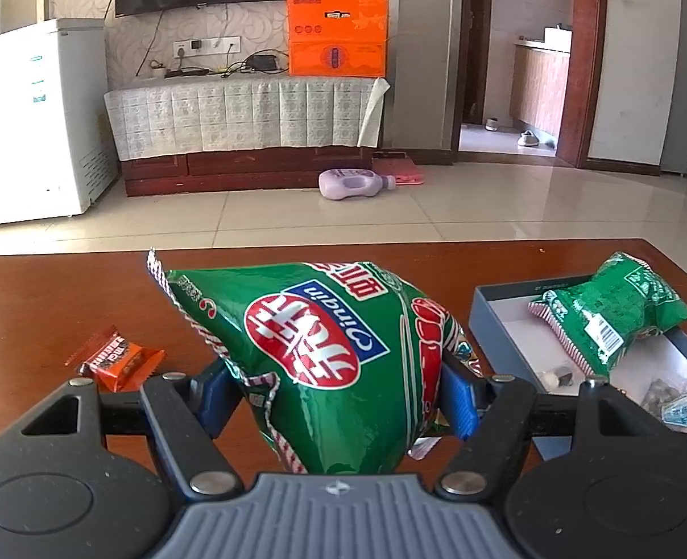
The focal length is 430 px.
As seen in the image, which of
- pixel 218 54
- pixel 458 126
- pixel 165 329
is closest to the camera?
pixel 165 329

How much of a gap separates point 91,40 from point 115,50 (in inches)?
11.37

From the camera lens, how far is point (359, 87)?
159.2 cm

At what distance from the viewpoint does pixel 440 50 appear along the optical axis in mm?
1886

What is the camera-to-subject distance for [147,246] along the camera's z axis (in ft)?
4.516

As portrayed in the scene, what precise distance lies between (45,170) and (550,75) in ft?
10.663

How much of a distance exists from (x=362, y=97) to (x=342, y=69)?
144mm

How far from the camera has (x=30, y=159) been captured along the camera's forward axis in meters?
1.366

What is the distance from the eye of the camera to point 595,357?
277 mm

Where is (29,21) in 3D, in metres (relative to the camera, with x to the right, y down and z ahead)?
(-1.713, -1.364, 1.470)

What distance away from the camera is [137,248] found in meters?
1.362

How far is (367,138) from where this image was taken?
1722 mm

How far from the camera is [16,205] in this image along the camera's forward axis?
4.779 ft

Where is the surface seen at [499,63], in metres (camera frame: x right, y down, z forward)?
(1.327, -1.812, 3.065)

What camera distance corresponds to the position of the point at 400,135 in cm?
212.5

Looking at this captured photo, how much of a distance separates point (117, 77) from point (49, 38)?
2.233 feet

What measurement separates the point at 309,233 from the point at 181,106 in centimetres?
79.8

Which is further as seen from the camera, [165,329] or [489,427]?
[165,329]

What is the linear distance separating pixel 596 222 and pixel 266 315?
1.948 meters

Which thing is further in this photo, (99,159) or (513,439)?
(99,159)

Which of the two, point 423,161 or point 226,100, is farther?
point 423,161

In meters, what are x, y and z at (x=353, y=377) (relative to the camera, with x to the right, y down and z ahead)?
(0.002, 0.024, 0.104)

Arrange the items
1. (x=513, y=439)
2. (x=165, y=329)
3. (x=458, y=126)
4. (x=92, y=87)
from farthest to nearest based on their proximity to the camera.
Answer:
(x=458, y=126), (x=92, y=87), (x=165, y=329), (x=513, y=439)
